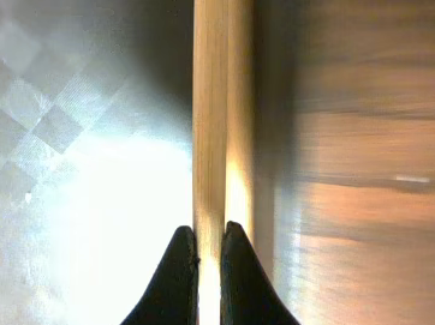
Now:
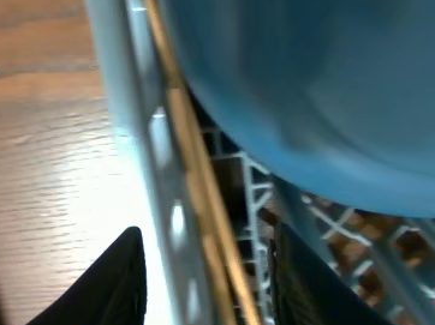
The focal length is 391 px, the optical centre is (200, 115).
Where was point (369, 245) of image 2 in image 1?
out of view
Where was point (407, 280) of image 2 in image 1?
out of view
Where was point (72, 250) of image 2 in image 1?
out of view
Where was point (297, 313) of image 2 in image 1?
on the gripper
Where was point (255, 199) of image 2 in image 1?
out of view
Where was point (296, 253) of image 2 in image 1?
on the gripper
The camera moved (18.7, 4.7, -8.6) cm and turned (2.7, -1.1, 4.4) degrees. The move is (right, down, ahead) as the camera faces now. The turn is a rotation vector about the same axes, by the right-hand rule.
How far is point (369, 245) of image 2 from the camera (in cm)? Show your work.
Match in image 1: out of view, so can't triangulate
Estimated depth ≈ 22.1 cm
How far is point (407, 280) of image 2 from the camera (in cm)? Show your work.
Match in image 1: out of view, so can't triangulate
Estimated depth ≈ 19.3 cm
